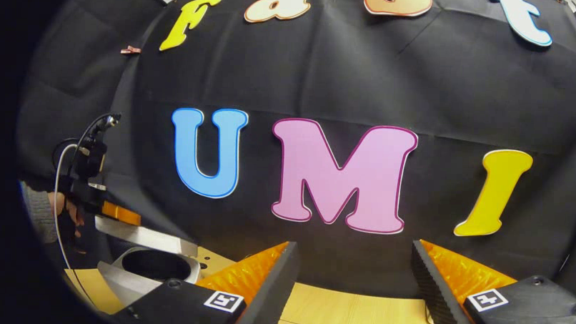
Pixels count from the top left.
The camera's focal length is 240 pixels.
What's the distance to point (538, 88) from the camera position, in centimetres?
around 28.5 centimetres
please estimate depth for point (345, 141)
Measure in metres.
around 0.515 metres
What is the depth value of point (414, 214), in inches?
around 19.3 inches
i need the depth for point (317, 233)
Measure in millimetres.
around 603 millimetres
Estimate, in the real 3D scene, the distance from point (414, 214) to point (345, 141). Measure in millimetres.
around 269 millimetres
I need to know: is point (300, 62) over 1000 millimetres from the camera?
no
